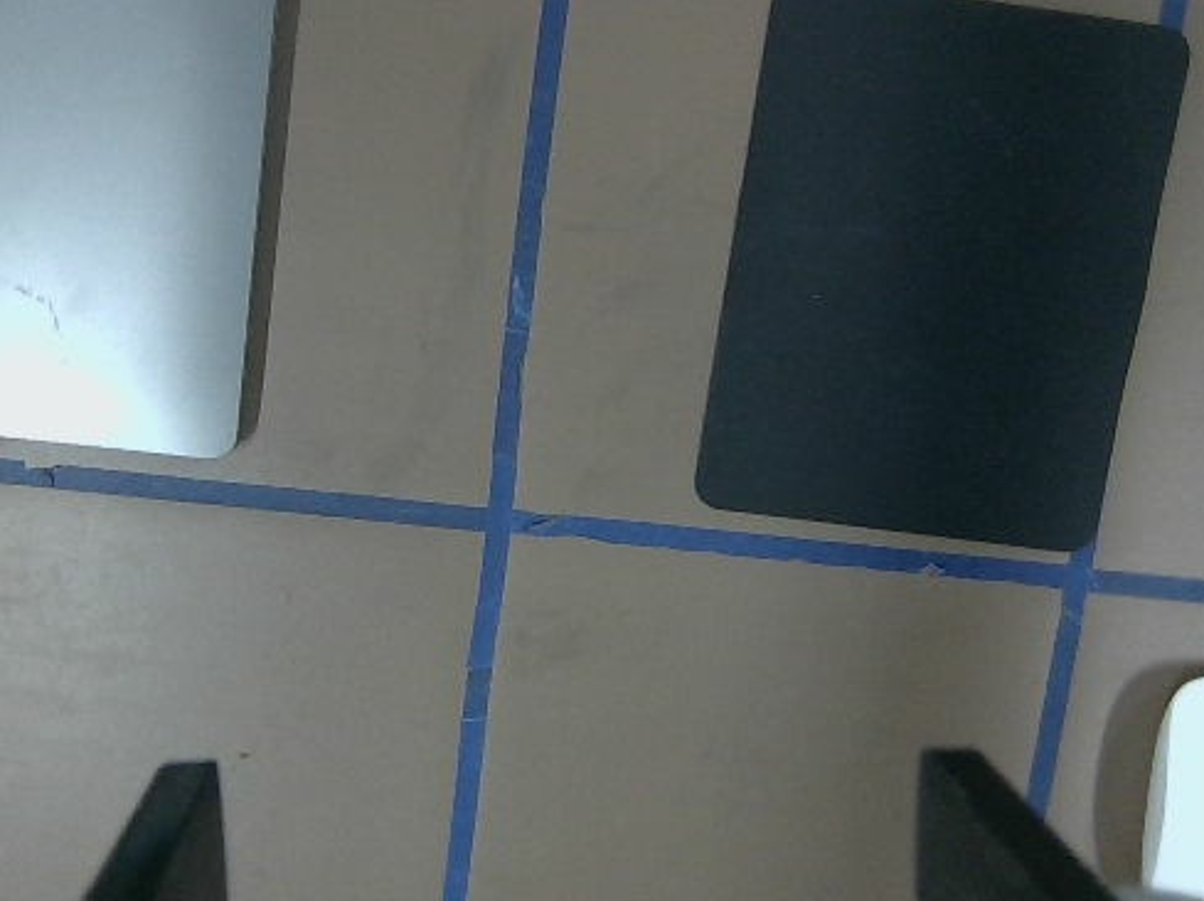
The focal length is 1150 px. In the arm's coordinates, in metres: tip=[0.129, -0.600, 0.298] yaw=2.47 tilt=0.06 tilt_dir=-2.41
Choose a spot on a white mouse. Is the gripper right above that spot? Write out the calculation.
White mouse: pixel (1202, 811)
Spot straight below the gripper: (504, 471)
Error right in the picture ≈ 0.285 m
Error up in the picture ≈ -0.150 m
Picture right, in the arm's axes = (cos(yaw), sin(yaw)) = (cos(2.47), sin(2.47)) = (-0.783, 0.622)
Picture up, in the arm's axes = (-sin(yaw), cos(yaw)) = (-0.622, -0.783)
Move = error right × picture right + error up × picture up = 0.285 × (-0.783, 0.622) + (-0.150) × (-0.622, -0.783) = (-0.130, 0.295) m
Goal = tip + move = (0.129, -0.600) + (-0.130, 0.295) = (-0.001, -0.305) m
Distance to move = √((-0.130)² + 0.295²) = 0.322 m
Lined up (within 0.02 m)? 0.322 ≥ 0.02, so no
